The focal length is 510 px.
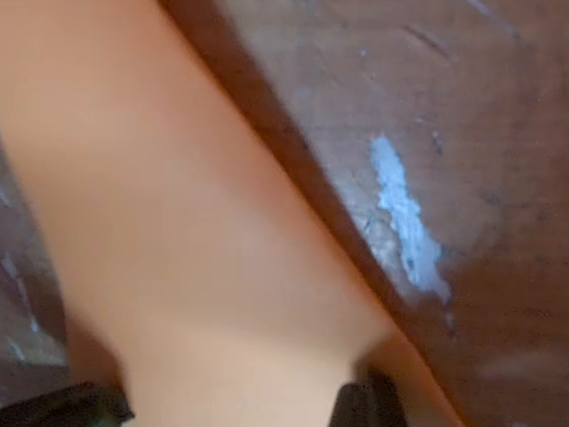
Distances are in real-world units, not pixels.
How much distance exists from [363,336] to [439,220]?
26 millimetres

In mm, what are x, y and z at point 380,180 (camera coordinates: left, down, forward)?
(-16, -5, 82)

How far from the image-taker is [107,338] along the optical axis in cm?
13.2

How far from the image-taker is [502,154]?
2.78 inches

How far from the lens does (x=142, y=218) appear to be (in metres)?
0.11

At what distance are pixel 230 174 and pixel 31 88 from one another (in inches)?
1.86

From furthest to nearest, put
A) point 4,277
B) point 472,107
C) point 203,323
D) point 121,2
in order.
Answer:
point 4,277
point 203,323
point 121,2
point 472,107

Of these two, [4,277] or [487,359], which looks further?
[4,277]

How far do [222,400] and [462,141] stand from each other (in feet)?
0.25

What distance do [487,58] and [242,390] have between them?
82 mm

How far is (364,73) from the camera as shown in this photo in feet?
0.25

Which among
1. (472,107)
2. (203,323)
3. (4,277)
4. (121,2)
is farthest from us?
(4,277)

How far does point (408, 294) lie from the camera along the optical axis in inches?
3.52

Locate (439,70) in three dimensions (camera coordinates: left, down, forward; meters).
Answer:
(-0.023, -0.019, 0.070)

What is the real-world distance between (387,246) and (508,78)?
0.03 meters

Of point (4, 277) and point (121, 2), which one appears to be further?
point (4, 277)

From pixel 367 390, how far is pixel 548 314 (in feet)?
0.11

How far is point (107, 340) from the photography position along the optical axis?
0.13 m

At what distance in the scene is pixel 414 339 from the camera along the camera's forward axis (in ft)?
0.30

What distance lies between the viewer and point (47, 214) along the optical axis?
125mm

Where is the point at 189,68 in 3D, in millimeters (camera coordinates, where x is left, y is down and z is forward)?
(16, -24, 89)

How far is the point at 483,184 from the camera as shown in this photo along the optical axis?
0.07 metres
